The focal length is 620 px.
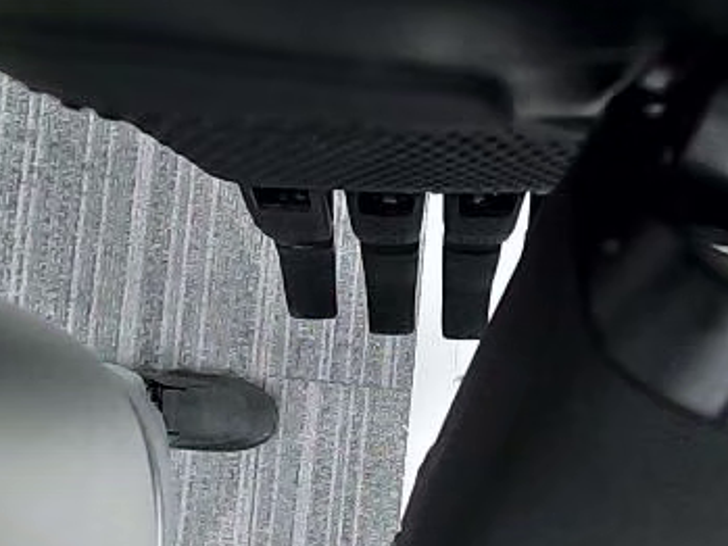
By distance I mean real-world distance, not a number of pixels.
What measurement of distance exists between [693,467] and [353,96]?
4.0 centimetres

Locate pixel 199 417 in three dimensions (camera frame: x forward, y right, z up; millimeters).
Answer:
(542, -142, -126)

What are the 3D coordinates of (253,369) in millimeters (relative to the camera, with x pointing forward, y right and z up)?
(586, -102, -91)

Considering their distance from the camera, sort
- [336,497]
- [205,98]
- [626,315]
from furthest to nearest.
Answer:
[336,497], [205,98], [626,315]

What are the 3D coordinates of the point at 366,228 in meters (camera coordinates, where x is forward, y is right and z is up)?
(0.135, 0.001, 0.009)

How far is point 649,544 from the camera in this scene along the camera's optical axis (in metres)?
0.043

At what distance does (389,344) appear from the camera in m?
0.631

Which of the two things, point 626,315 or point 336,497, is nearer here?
point 626,315

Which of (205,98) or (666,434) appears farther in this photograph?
(205,98)

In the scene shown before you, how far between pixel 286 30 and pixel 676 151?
2.9 centimetres

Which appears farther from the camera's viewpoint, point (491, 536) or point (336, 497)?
point (336, 497)

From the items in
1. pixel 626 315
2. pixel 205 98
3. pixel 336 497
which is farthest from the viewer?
pixel 336 497

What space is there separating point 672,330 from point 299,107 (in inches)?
1.49

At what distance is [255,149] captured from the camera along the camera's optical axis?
0.082 metres

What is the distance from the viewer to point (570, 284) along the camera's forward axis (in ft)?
0.134

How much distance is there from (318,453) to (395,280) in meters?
0.457

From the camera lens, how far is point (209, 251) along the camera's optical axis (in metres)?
0.595

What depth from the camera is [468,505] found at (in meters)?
0.047

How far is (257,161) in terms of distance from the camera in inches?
3.40

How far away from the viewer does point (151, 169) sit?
1.947 ft

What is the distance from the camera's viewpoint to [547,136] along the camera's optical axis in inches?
2.53

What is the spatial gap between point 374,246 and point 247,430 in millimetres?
456
